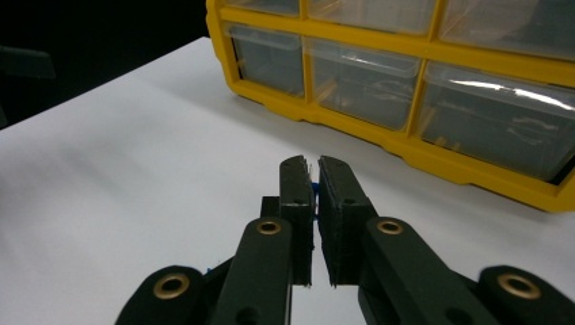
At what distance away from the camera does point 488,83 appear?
209 millimetres

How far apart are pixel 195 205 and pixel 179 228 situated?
28mm

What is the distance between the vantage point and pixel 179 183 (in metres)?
0.309

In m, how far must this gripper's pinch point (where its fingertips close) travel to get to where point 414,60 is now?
0.177

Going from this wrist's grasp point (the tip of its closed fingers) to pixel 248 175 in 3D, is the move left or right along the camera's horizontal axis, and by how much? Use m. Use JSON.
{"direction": "left", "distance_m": 0.048}

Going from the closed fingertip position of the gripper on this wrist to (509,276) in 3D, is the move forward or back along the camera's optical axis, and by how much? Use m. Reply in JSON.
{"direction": "back", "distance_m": 0.059}

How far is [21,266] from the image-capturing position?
0.833 feet

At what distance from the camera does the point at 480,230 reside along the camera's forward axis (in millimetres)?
234

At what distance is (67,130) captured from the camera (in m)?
0.409

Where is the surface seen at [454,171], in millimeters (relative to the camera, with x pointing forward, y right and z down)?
(262, 150, 8)

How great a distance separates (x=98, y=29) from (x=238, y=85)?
1.036 meters

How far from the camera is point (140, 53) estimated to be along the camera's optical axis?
4.162 feet

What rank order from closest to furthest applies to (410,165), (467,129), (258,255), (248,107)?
(258,255), (467,129), (410,165), (248,107)

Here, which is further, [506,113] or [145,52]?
[145,52]

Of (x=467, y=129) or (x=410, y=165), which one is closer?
(x=467, y=129)

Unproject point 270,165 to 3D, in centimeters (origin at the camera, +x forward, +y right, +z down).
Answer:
(31.5, -1.7, 0.4)

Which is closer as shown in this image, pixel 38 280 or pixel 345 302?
pixel 345 302

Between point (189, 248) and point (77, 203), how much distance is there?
146 mm

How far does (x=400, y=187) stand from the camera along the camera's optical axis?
0.275 metres

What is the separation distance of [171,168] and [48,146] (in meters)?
0.196

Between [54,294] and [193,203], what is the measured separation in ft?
0.412

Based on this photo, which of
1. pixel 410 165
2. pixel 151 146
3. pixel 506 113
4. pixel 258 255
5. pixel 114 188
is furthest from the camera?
pixel 151 146

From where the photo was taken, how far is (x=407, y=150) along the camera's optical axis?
284 millimetres

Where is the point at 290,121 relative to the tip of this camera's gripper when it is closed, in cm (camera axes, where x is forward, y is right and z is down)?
(25.7, -0.3, -5.8)

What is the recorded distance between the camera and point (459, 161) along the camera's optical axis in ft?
0.848

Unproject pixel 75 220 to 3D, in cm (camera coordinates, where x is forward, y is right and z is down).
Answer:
(28.6, -20.7, 5.7)

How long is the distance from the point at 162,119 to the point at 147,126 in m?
0.021
